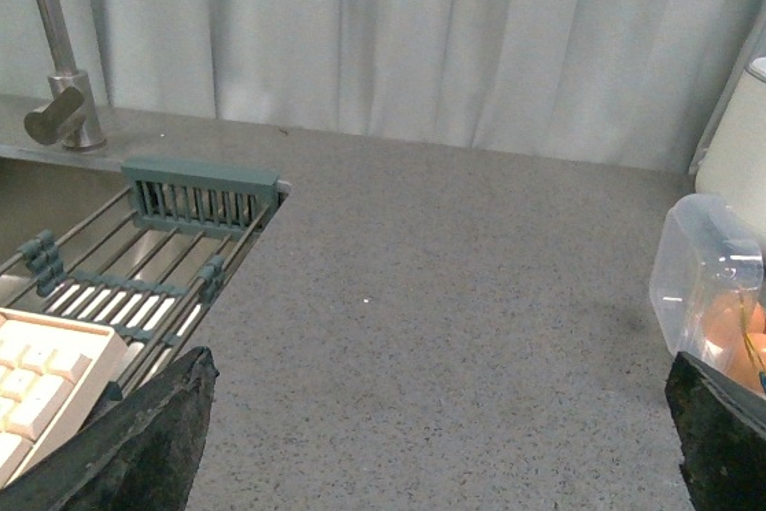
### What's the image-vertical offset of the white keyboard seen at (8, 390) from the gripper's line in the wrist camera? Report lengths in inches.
5.8 inches down

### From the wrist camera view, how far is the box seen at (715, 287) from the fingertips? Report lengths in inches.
10.7 inches

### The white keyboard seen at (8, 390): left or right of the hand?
left

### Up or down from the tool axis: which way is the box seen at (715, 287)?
down

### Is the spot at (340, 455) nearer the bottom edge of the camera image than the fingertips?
yes

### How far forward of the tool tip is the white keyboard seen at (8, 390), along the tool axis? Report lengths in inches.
6.0 inches

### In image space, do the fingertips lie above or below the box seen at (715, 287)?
below

